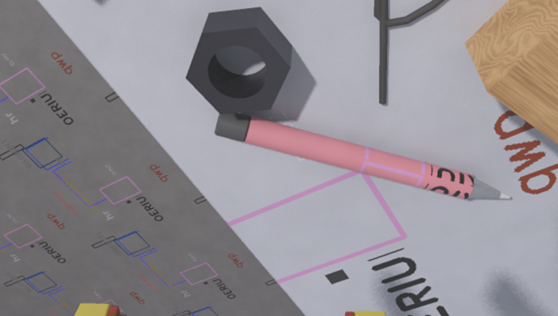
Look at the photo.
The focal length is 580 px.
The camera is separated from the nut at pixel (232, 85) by 25.5 centimeters.
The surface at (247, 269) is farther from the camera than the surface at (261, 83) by 134.3 centimeters.
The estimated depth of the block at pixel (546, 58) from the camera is 20.8 centimeters.
